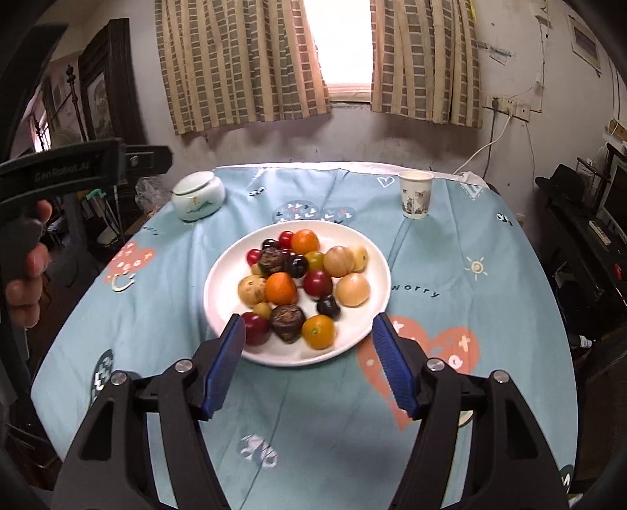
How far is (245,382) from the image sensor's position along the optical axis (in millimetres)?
243

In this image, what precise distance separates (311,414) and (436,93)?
3.122 feet

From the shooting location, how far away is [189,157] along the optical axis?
1273 millimetres

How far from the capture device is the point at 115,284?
1.242 feet

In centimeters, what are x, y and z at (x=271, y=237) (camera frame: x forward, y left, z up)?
(40.4, 6.5, 3.2)

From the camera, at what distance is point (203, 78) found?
86.4 centimetres

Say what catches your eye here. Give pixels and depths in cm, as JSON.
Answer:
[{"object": "light blue patterned tablecloth", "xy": [314, 424], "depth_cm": 20.4}, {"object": "round white ceramic plate", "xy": [220, 298], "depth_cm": 32.2}, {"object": "small mixed fruits", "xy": [298, 282], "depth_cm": 33.2}]

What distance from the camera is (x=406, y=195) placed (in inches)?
16.41

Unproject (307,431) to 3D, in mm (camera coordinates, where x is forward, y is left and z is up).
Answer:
(199, 3, -179)

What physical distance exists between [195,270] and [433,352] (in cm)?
38.1

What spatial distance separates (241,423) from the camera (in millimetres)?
208

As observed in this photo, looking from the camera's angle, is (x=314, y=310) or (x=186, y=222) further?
(x=186, y=222)

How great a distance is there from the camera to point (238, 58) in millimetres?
739

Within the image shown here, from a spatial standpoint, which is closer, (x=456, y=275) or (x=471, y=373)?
(x=471, y=373)

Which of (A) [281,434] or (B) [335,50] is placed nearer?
(A) [281,434]

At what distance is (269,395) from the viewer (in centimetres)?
23.0

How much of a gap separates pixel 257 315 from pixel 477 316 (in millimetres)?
285

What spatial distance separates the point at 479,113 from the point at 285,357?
1.036m
